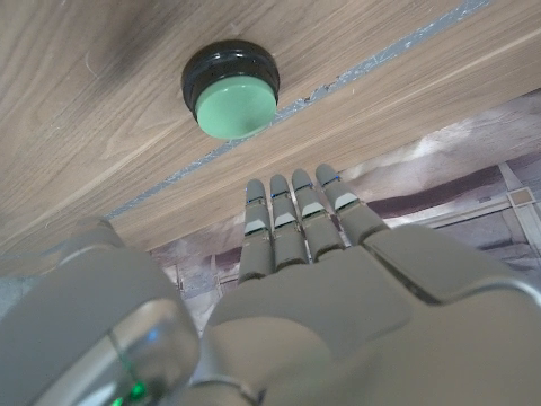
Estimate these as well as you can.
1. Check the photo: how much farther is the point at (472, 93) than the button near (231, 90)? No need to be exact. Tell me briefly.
16cm more distance.
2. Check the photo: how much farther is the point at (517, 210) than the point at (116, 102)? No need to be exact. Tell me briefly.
18cm more distance.
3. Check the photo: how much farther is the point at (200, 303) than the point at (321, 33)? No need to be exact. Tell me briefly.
43cm more distance.
